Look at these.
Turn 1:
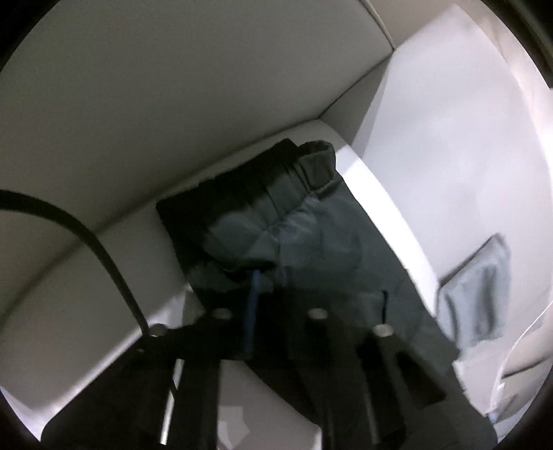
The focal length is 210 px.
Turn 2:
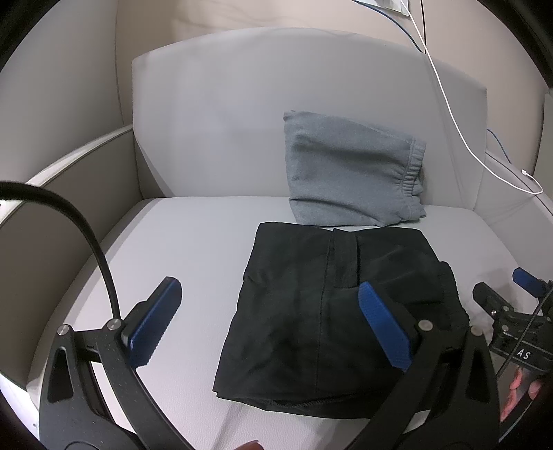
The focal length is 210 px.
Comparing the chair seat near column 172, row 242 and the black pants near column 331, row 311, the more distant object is the chair seat.
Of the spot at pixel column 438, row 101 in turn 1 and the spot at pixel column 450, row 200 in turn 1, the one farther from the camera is the spot at pixel column 450, row 200 in turn 1.
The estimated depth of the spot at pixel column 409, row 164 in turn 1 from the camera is 31.9 cm.
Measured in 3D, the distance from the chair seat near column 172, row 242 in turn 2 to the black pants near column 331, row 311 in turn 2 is 25.2 cm.
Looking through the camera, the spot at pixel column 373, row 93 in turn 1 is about 29.3 cm away.
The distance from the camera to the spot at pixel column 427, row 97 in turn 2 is 32.1 cm.
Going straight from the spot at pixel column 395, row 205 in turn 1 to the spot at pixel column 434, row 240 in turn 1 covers 12.3 cm.
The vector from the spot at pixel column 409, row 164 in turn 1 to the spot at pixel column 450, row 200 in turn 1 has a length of 11.4 cm.
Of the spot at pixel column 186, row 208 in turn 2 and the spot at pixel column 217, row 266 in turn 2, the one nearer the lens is the spot at pixel column 217, row 266 in turn 2.
